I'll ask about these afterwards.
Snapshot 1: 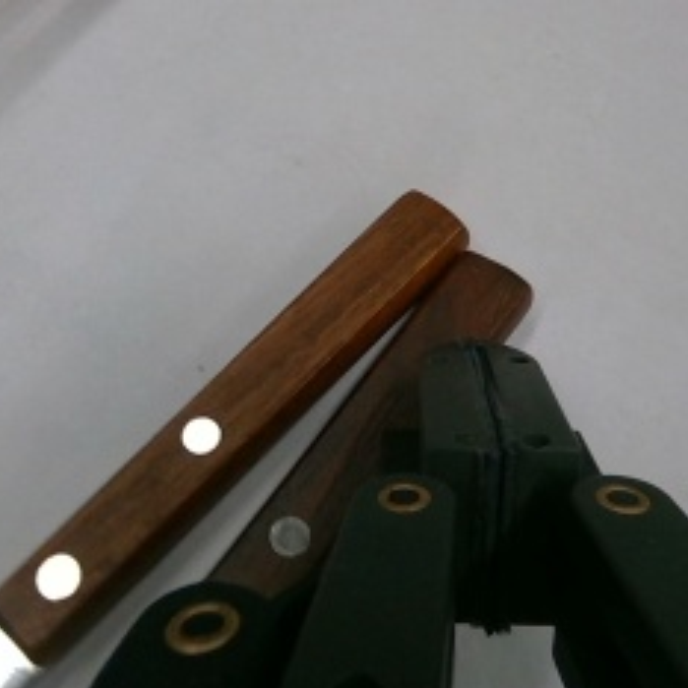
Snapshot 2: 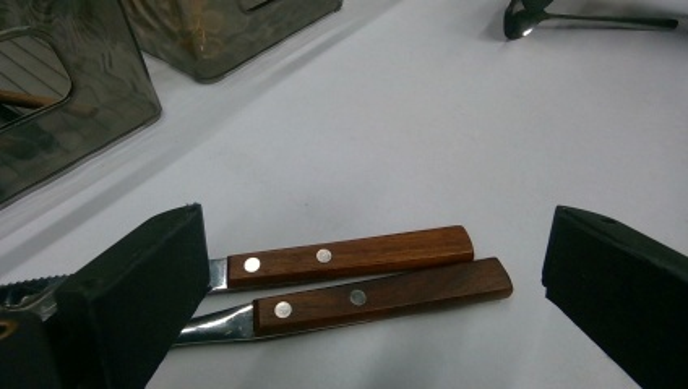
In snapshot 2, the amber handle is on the right.
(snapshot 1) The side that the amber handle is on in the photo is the left.
